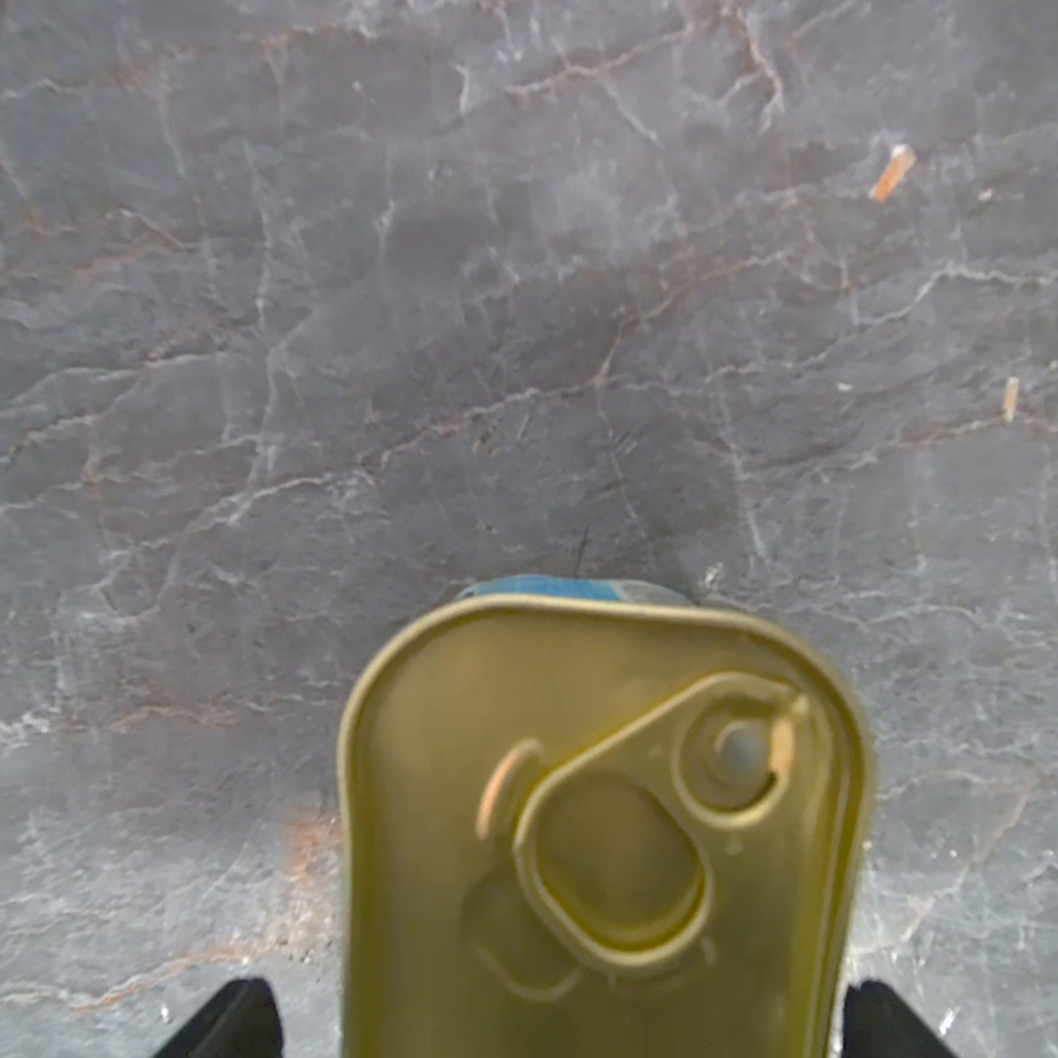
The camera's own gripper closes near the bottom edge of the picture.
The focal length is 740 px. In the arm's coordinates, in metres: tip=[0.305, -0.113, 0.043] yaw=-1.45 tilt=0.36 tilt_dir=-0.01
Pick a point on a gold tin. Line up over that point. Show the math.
Gold tin: at (606, 763)
Going straight down, the gripper lands at: (544, 1033)
Error right in the picture ≈ 0.006 m
Error up in the picture ≈ 0.038 m
Picture right, in the arm's axes = (cos(yaw), sin(yaw)) = (cos(-1.45), sin(-1.45)) = (0.121, -0.993)
Picture up, in the arm's axes = (-sin(yaw), cos(yaw)) = (0.993, 0.121)
Move = error right × picture right + error up × picture up = 0.006 × (0.121, -0.993) + 0.038 × (0.993, 0.121) = (0.038, -0.001) m
New position = tip + move = (0.305, -0.113) + (0.038, -0.001) = (0.343, -0.114) m
Length of the move = √(0.038² + (-0.001)²) = 0.038 m
Already lined up (within 0.02 m)? 0.038 ≥ 0.02, so no
